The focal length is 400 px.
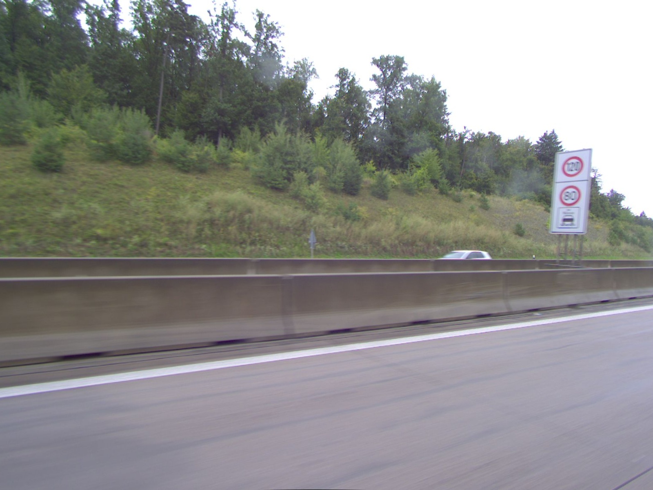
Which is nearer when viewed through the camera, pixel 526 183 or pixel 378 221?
pixel 526 183

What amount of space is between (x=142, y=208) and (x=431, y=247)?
28063mm

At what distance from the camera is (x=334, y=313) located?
7.31 m

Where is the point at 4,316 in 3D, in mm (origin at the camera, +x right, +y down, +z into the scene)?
(-4003, 853, 4891)

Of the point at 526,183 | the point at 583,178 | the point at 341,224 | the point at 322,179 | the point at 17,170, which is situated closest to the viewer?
the point at 583,178

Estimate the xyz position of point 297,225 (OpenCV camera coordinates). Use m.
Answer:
(-2.60, -1.66, 35.60)

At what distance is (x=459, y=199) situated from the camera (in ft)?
201

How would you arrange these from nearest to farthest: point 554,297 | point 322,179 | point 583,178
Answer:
point 554,297 < point 583,178 < point 322,179

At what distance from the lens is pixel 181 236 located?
29096 mm

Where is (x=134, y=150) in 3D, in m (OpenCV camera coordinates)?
(-16.92, -7.99, 35.10)

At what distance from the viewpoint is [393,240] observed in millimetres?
39354

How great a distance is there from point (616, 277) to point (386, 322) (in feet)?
34.5

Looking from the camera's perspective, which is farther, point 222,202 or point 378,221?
point 378,221

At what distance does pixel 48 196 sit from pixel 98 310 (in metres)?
27.8

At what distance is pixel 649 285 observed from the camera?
13.3m

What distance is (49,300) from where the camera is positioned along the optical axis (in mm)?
5120

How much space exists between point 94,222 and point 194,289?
82.2 ft

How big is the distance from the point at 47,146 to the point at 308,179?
23508mm

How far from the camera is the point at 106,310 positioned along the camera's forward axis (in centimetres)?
545

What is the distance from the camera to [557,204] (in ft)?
49.1

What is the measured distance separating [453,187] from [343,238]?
29630 mm

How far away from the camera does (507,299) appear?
33.0 ft

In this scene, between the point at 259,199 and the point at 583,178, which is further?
the point at 259,199
